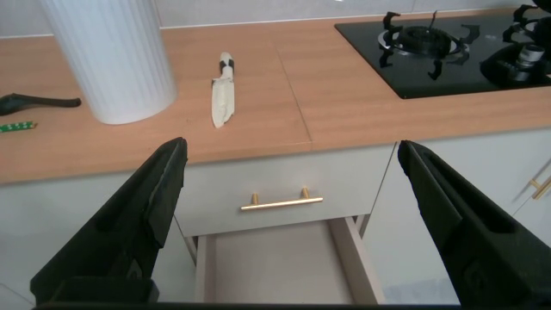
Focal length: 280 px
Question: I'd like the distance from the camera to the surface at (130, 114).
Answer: 399 millimetres, roughly.

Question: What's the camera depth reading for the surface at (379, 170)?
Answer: Roughly 430 millimetres from the viewpoint.

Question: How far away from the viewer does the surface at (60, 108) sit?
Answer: That's 446 millimetres.

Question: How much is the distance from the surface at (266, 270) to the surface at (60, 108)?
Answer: Around 465 millimetres, point to point.

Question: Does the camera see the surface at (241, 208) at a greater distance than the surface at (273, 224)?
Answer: no

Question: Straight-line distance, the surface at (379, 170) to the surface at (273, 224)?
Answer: ~197 millimetres

